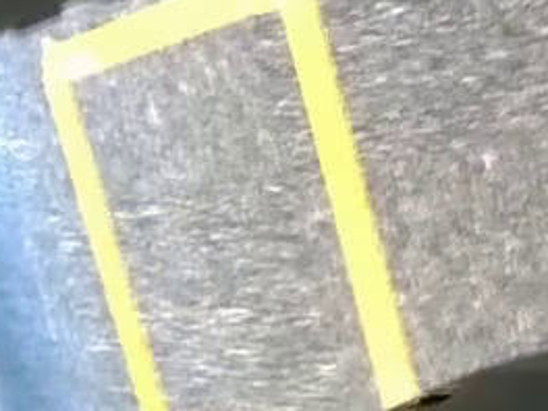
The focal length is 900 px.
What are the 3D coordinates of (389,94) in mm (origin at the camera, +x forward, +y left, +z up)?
(667, -87, 83)

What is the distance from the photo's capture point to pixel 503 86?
600 millimetres

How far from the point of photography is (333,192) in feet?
2.405

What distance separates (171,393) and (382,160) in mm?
387

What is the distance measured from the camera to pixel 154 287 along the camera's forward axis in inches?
36.33

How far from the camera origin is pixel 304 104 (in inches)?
28.63

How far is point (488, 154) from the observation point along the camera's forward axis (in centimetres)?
62.4

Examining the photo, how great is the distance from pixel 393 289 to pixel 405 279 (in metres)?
0.017

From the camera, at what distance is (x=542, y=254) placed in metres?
0.617

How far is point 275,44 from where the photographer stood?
0.729m

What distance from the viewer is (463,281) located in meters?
0.670

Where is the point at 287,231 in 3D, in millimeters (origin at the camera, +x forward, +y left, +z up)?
(780, -15, -21)

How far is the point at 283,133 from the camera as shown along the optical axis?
2.462 feet

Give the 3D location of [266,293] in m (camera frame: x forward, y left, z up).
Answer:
(0.819, 0.002, -0.076)

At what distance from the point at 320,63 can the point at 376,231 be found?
0.139 metres
